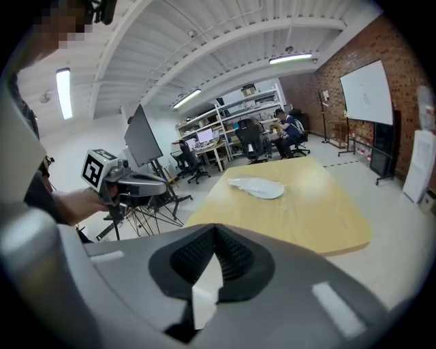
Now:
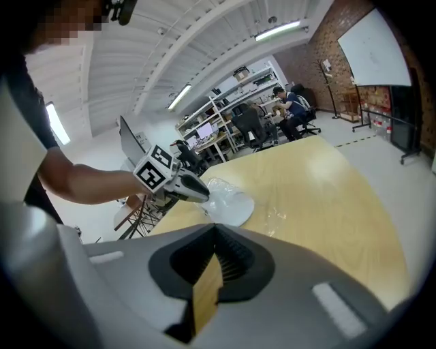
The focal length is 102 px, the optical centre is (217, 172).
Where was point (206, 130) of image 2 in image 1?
[207, 135]
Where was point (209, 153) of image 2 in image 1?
[204, 157]
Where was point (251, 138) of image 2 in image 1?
[250, 150]
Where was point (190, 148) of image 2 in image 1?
[190, 149]
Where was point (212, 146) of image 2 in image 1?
[211, 151]
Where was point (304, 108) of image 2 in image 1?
[298, 131]
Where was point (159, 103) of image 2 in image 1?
[165, 101]
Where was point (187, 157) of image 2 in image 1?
[187, 158]
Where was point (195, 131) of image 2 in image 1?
[195, 134]
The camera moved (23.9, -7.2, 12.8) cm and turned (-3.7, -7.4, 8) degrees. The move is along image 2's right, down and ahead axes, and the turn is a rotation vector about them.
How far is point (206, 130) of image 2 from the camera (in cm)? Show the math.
In image 1: (207, 135)
Lens distortion: small
Corrected for the turn = (207, 135) rotated by (3.7, 7.4, -8) degrees = (214, 129)
Shift in x = 214 - 206 = 8 px, too small to triangulate
Depth by eye: about 306.1 cm
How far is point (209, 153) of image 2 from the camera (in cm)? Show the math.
In image 1: (204, 157)
Lens distortion: small
Corrected for the turn = (204, 157) rotated by (3.7, 7.4, -8) degrees = (215, 151)
Shift in x = 215 - 209 = 6 px, too small to triangulate
Depth by eye: about 380.9 cm
